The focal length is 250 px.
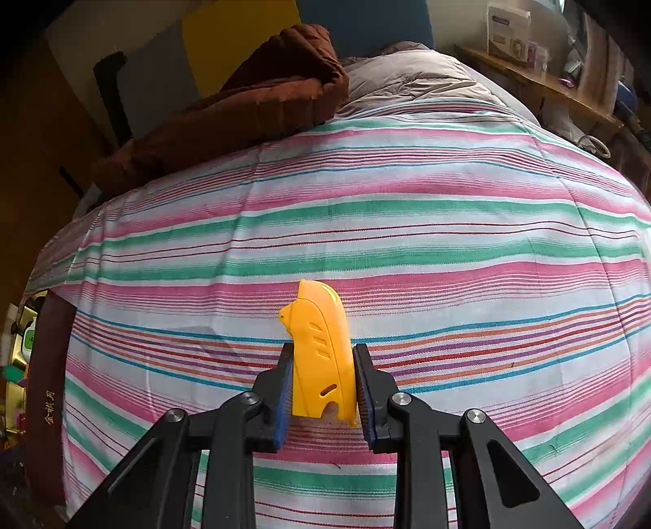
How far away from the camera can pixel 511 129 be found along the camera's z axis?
0.202 m

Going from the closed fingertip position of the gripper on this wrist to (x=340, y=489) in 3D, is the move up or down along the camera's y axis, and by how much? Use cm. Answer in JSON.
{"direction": "down", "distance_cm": 7.0}

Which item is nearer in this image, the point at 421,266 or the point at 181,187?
the point at 421,266

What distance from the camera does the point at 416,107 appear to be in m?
0.253

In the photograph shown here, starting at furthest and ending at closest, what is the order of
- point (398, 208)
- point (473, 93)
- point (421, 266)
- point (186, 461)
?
point (473, 93)
point (398, 208)
point (421, 266)
point (186, 461)

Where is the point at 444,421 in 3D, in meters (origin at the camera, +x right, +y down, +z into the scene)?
(0.040, 0.046, 0.067)

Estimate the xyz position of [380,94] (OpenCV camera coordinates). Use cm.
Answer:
(9.3, -31.3, 31.8)

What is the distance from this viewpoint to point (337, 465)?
4.12 inches

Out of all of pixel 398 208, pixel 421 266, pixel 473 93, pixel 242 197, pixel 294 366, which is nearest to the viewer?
pixel 294 366

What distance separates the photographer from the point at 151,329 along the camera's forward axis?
0.539ft

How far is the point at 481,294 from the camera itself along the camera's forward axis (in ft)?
0.434

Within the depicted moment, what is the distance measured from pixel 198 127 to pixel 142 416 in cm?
30.3

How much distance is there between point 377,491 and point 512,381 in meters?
0.096

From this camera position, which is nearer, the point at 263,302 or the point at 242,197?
the point at 263,302

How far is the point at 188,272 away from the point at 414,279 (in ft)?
0.558

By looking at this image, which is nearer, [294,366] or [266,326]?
[294,366]

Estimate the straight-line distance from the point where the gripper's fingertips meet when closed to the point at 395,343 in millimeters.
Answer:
39

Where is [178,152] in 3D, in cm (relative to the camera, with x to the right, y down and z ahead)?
(-19.0, -17.2, 25.4)

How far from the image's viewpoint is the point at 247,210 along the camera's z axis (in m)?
0.204

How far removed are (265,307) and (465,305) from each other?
0.124 metres

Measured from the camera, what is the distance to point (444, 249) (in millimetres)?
151

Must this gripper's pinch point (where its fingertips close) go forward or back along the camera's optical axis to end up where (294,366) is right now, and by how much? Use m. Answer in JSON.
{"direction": "back", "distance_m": 0.022}

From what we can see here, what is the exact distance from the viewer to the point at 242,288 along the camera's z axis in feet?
0.547

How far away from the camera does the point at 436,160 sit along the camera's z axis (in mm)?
193

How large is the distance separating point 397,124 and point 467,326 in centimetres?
23.2

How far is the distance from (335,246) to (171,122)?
1.050ft

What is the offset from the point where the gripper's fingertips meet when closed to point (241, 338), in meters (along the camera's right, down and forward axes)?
(-0.053, -0.002, 0.021)
